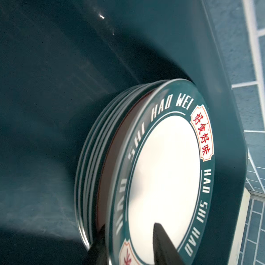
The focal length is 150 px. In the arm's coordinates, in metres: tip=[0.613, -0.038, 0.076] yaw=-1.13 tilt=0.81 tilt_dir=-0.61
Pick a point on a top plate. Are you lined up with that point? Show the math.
Top plate: pixel (165, 172)
Going straight down, the gripper lands at: (126, 229)
Error right in the image ≈ 0.072 m
Error up in the image ≈ 0.017 m
Image right, in the arm's axes = (cos(yaw), sin(yaw)) = (cos(-1.13), sin(-1.13)) = (0.427, -0.904)
Image up, in the arm's axes = (-sin(yaw), cos(yaw)) = (0.904, 0.427)
Move = error right · image right + error up · image up = 0.072 · (0.427, -0.904) + 0.017 · (0.904, 0.427) = (0.046, -0.058) m
Target = tip + move = (0.613, -0.038) + (0.046, -0.058) = (0.659, -0.096) m
Length of the move = √(0.046² + (-0.058)²) = 0.074 m
Lined up (within 0.02 m)? 0.074 ≥ 0.02, so no
